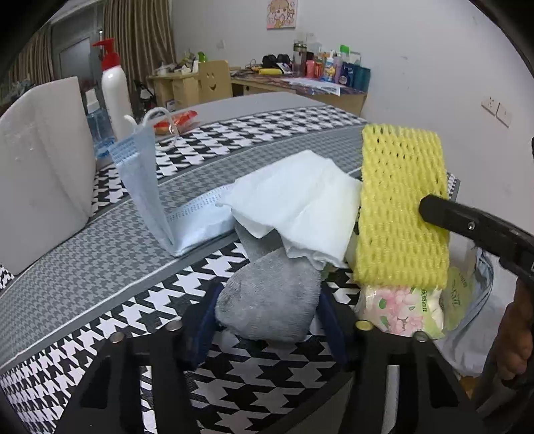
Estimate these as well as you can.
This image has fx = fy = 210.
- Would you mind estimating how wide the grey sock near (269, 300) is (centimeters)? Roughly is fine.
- 5 centimetres
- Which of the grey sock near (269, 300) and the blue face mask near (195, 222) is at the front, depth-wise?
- the grey sock
